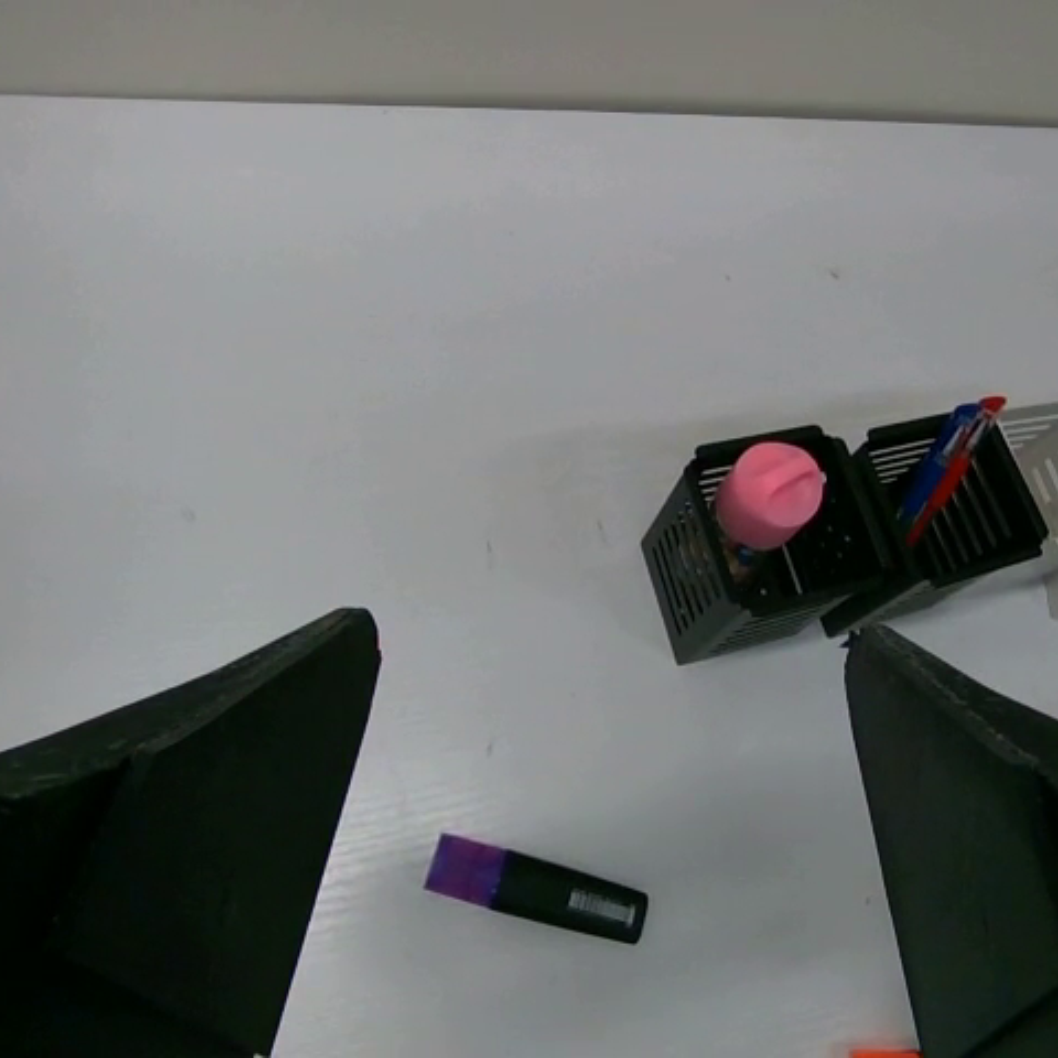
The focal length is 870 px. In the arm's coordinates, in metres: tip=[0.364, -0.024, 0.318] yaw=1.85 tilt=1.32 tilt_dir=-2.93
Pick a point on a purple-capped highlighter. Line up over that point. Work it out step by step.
Purple-capped highlighter: pixel (488, 876)
Where the gripper would land: (486, 825)
Gap right in the picture ≈ 0.003 m
Gap up in the picture ≈ -0.024 m
Picture right, in the arm's axes = (cos(yaw), sin(yaw)) = (cos(1.85), sin(1.85)) = (-0.276, 0.961)
Picture up, in the arm's axes = (-sin(yaw), cos(yaw)) = (-0.961, -0.276)
Move = gap right · picture right + gap up · picture up = 0.003 · (-0.276, 0.961) + (-0.024) · (-0.961, -0.276) = (0.022, 0.010) m
Target = tip + move = (0.364, -0.024) + (0.022, 0.010) = (0.386, -0.014) m
Distance to move = √(0.022² + 0.010²) = 0.024 m
Lined up to begin with (within 0.02 m)? 0.024 ≥ 0.02, so no
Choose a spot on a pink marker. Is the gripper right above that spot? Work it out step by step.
Pink marker: pixel (770, 494)
Where the gripper would land: (486, 825)
Gap right in the picture ≈ 0.103 m
Gap up in the picture ≈ 0.126 m
Picture right, in the arm's axes = (cos(yaw), sin(yaw)) = (cos(1.85), sin(1.85)) = (-0.276, 0.961)
Picture up, in the arm's axes = (-sin(yaw), cos(yaw)) = (-0.961, -0.276)
Move = gap right · picture right + gap up · picture up = 0.103 · (-0.276, 0.961) + 0.126 · (-0.961, -0.276) = (-0.150, 0.064) m
Target = tip + move = (0.364, -0.024) + (-0.150, 0.064) = (0.214, 0.040) m
Distance to move = √((-0.150)² + 0.064²) = 0.163 m
Lined up (within 0.02 m)? 0.163 ≥ 0.02, so no
